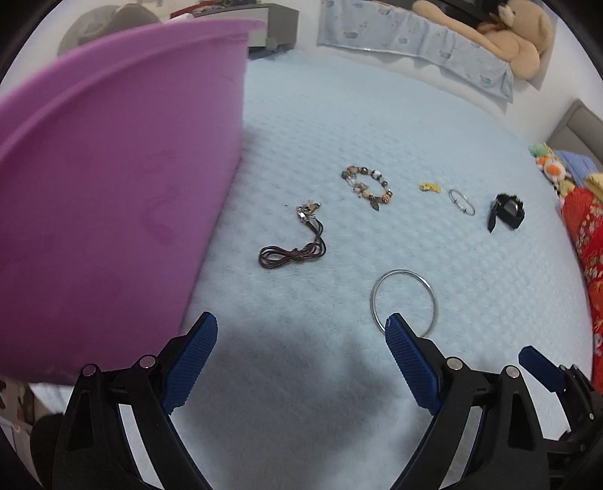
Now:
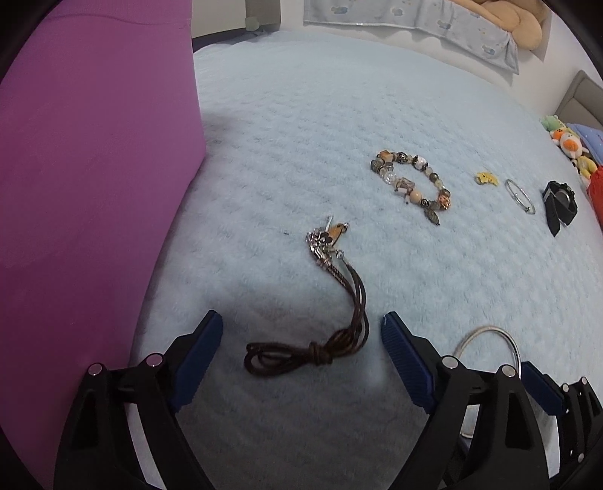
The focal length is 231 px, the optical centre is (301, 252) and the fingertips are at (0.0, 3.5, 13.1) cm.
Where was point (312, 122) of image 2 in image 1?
[309, 143]
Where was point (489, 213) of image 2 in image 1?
[423, 209]
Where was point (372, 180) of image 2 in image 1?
[341, 183]
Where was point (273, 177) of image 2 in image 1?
[281, 176]
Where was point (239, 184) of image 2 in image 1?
[260, 177]
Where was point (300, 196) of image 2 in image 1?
[296, 188]
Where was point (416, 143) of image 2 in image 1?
[379, 162]
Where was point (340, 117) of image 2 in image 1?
[329, 141]
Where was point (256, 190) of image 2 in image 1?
[271, 182]
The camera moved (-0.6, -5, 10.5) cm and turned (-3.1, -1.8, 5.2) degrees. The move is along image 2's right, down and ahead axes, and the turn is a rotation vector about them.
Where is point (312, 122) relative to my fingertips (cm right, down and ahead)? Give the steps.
Match in image 1: (309, 143)
Lens distortion: too large to triangulate
Depth by eye: about 20.3 cm
Right of the camera: about 1.0 cm
Down from the camera: about -12.8 cm
From the fingertips = (right, down, depth) - fingertips = (1.0, -12.8, 20.3) - (0.0, 3.5, 13.1) = (1.0, -16.3, 7.2) cm
Would closing now pinch that exact spot? no
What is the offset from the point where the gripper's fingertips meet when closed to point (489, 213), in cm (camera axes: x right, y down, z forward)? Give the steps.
Match in image 1: (423, 209)
Lens distortion: too large to triangulate
Depth by eye: about 15.2 cm
Right of the camera: about 16.5 cm
Down from the camera: about -3.4 cm
From the fingertips = (right, down, depth) - fingertips = (16.5, -3.4, 15.2) - (0.0, 3.5, 13.1) = (16.5, -6.9, 2.1) cm
Would closing now pinch that exact spot? no
